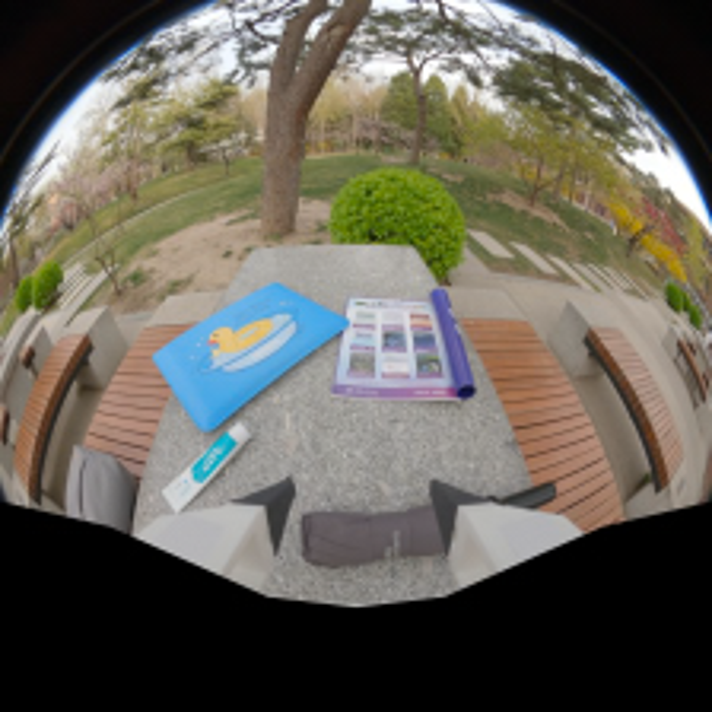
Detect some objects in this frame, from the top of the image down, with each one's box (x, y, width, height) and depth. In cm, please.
1. round green bush: [331, 168, 136, 112]; 155.4 cm
2. purple magazine: [331, 289, 146, 111]; 50.9 cm
3. purple cylindrical tube: [432, 289, 45, 111]; 41.9 cm
4. wooden bench: [461, 318, 162, 213]; 72.6 cm
5. wooden bench: [83, 324, 108, 153]; 72.4 cm
6. toothpaste tube: [162, 423, 89, 89]; 34.6 cm
7. dark gray folded umbrella: [302, 505, 143, 64]; 23.4 cm

